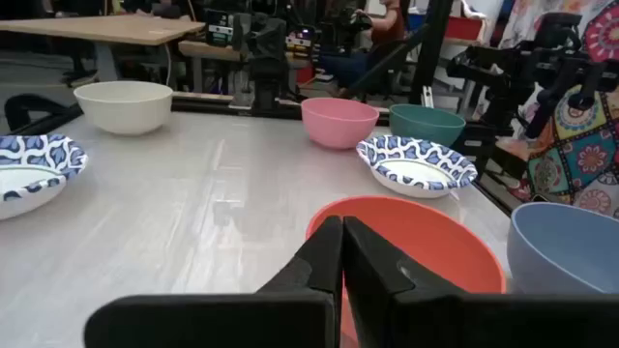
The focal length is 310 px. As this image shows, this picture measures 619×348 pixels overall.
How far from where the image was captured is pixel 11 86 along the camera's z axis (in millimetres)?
3210

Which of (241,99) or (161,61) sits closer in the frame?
(241,99)

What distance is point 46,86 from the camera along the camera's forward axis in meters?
3.336

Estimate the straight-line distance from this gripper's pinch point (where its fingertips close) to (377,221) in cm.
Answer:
21.2

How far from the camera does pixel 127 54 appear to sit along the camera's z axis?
2.217 m

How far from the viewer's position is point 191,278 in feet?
0.941

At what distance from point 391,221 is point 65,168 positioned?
15.98 inches

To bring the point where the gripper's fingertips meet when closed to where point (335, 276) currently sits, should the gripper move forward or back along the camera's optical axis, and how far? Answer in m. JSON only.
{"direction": "back", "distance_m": 0.045}

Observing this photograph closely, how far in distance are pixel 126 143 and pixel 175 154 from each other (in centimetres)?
9.1

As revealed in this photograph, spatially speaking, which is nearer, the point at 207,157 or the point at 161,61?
the point at 207,157

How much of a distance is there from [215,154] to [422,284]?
19.61 inches

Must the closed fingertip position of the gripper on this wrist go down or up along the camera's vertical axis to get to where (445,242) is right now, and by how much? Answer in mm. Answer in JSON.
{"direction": "down", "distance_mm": 42}

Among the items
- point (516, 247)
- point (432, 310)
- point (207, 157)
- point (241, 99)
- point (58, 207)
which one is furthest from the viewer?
point (241, 99)

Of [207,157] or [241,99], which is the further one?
[241,99]

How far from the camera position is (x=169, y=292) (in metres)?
0.271

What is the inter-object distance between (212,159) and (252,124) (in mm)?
181

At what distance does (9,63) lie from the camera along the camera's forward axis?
387.9cm

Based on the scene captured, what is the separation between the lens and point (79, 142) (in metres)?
0.501

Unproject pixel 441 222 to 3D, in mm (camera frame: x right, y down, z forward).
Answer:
(122, 44, 295)

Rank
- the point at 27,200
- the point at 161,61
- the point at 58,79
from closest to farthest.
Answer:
the point at 27,200 → the point at 161,61 → the point at 58,79

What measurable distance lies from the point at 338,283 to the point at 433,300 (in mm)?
26

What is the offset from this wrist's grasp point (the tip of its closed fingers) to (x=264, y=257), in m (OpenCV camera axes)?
(-0.060, 0.064, 0.212)

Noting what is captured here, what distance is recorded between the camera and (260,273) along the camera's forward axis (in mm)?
302

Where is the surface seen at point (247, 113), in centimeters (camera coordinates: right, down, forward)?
(-15.0, -14.4, 71.5)

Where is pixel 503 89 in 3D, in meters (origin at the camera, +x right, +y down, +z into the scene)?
(0.470, -0.215, 0.764)

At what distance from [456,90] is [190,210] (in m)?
4.378

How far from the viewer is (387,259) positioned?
73 millimetres
